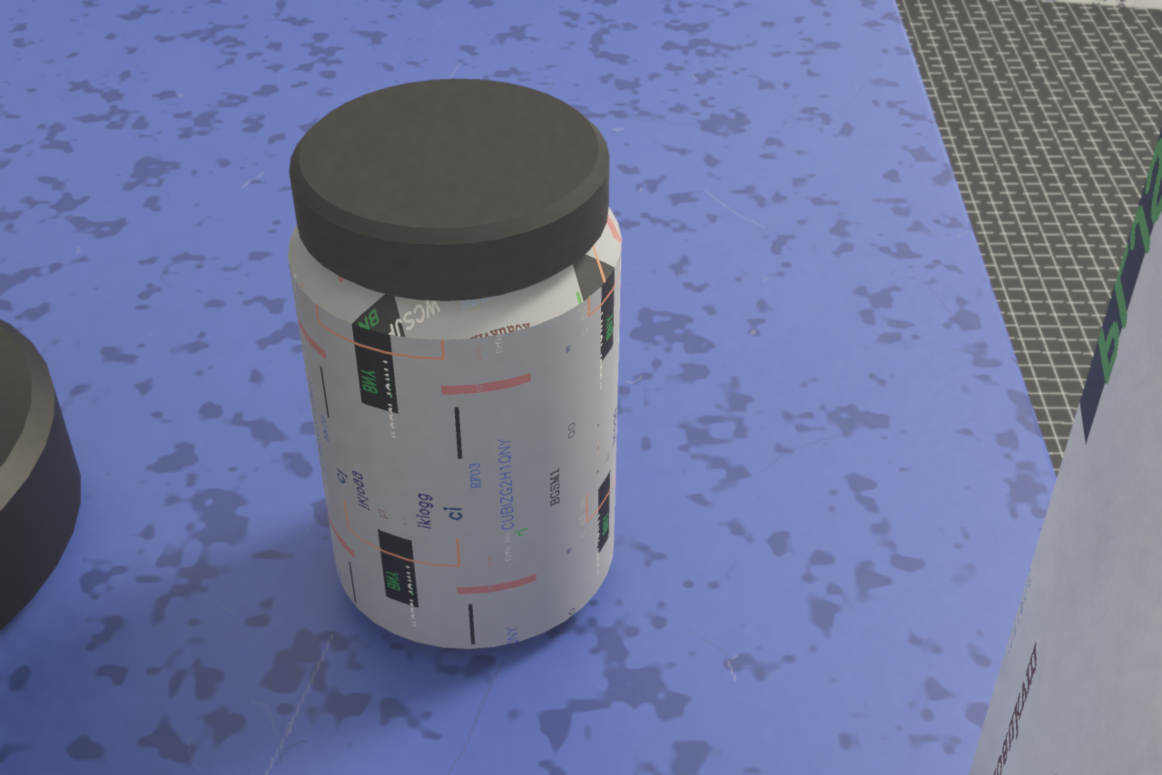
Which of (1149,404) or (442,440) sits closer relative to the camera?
(1149,404)

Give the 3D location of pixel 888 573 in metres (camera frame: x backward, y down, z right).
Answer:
(-0.319, 0.043, 0.070)

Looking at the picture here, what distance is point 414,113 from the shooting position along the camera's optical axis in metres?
0.26

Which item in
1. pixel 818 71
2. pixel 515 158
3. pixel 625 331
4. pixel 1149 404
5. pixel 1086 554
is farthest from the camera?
pixel 818 71

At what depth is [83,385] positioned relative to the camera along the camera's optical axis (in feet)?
1.22

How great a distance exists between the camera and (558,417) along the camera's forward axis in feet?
0.86

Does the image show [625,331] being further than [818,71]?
No

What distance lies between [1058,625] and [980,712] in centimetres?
9.5

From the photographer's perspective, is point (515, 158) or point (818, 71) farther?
point (818, 71)

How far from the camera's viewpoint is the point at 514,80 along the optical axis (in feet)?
1.67

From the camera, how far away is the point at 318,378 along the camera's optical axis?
0.27 meters

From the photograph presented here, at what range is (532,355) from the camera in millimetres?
249

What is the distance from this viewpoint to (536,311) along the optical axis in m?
0.25

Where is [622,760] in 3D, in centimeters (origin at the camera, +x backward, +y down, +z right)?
(-28.0, 7.5, 0.8)

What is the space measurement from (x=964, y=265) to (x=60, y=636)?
270 millimetres

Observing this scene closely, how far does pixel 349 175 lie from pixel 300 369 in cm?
13.9

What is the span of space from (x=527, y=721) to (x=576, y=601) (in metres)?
0.03

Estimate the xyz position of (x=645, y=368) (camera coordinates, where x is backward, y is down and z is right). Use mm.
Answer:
(-377, -5, 18)

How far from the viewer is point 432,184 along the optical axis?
24.4 cm

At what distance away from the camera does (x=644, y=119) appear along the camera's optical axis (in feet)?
1.59

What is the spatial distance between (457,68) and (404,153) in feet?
0.90

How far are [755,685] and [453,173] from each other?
0.414 ft

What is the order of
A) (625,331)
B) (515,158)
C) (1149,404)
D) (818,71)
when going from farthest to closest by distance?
(818,71) → (625,331) → (515,158) → (1149,404)
